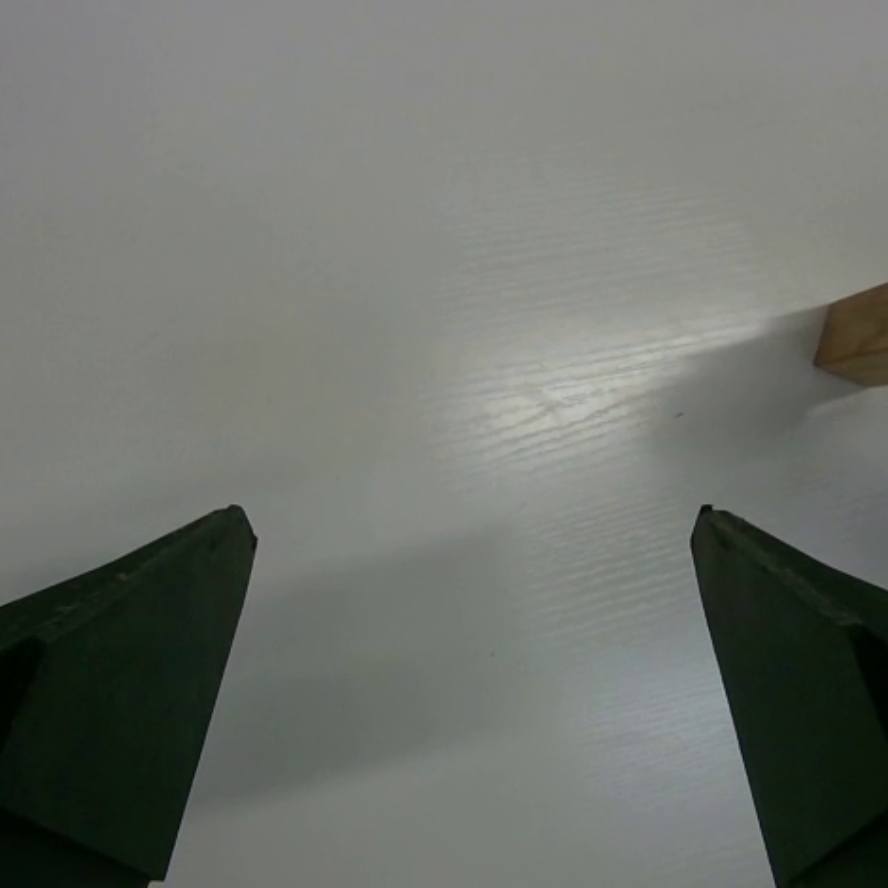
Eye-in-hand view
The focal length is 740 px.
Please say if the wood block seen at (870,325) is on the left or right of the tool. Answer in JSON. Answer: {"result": "right"}
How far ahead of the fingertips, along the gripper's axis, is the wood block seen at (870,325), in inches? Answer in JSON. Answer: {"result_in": 5.2}
